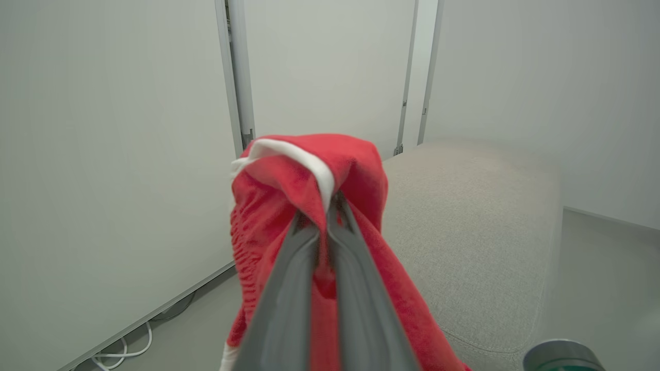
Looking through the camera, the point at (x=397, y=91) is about 141.6 centimetres away.
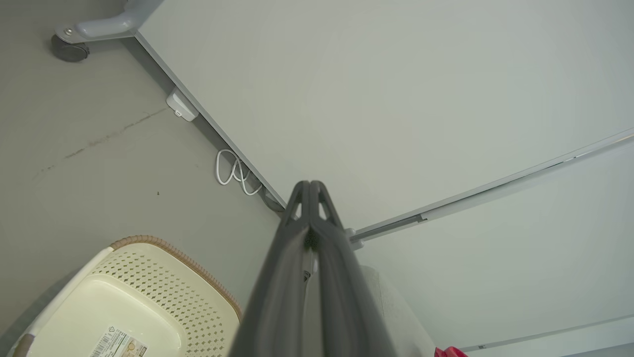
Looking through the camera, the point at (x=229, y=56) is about 64.6 centimetres away.
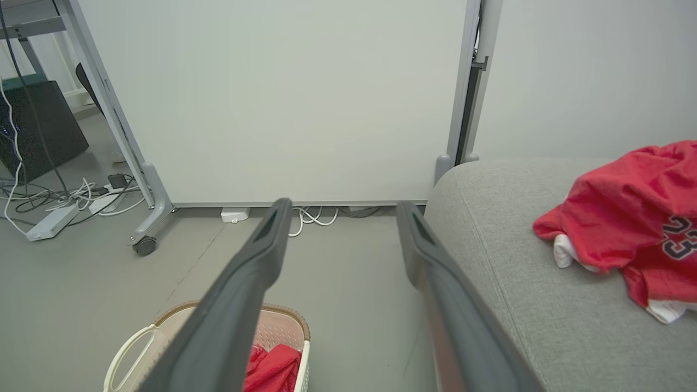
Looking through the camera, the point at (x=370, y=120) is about 73.8 centimetres away.
